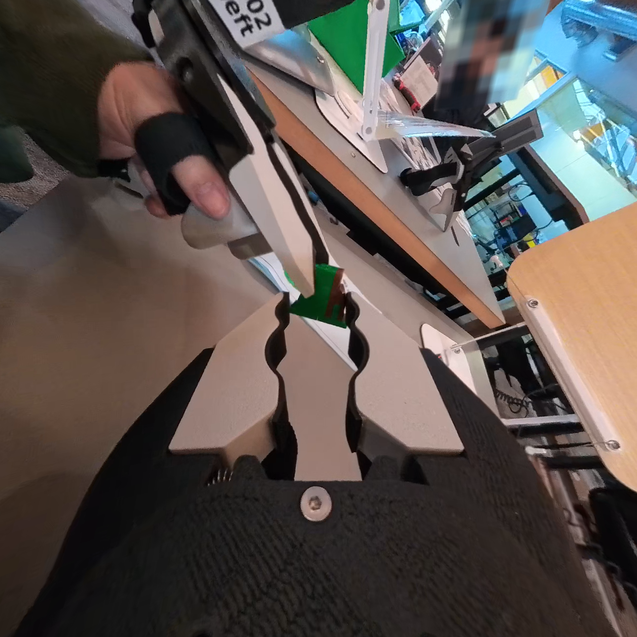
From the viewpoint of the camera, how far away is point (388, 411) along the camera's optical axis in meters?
0.072

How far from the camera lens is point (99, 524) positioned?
0.051 m

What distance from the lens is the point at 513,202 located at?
3.703m

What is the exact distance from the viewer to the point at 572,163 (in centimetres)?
418.8

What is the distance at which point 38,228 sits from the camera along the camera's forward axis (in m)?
0.175

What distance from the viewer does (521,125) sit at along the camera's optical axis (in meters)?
1.204

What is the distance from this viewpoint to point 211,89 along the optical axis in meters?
0.104

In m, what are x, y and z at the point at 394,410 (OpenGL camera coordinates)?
(0.021, -0.025, -0.072)

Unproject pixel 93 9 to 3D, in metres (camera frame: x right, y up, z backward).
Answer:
(-1.048, 1.439, -1.243)

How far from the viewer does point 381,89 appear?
0.810 metres

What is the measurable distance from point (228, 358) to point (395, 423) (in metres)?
0.056

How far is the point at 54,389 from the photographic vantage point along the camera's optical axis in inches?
5.93

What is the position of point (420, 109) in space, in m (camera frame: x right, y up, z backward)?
(0.445, 0.909, -1.165)

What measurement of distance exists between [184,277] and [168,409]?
183 mm

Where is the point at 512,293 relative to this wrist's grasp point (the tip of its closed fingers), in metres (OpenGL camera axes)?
(0.287, 0.023, -0.241)

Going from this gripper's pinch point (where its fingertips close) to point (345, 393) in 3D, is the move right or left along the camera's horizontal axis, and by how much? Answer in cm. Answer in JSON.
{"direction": "right", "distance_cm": 3.1}

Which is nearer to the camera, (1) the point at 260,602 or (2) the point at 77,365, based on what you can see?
(1) the point at 260,602

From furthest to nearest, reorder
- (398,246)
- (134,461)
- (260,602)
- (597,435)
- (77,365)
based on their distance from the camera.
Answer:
1. (398,246)
2. (597,435)
3. (77,365)
4. (134,461)
5. (260,602)

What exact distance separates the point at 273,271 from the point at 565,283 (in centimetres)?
39.8

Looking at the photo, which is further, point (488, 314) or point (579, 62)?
point (579, 62)

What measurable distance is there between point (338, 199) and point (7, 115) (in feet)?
1.169

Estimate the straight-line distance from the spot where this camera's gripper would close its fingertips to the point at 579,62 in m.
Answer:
7.264

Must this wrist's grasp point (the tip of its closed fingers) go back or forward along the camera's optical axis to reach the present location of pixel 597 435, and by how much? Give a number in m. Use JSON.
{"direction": "forward", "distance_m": 0.181}

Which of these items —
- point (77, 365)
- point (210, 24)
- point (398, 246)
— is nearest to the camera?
point (210, 24)

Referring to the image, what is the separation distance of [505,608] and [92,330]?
222 mm

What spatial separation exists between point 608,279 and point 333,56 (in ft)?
2.130
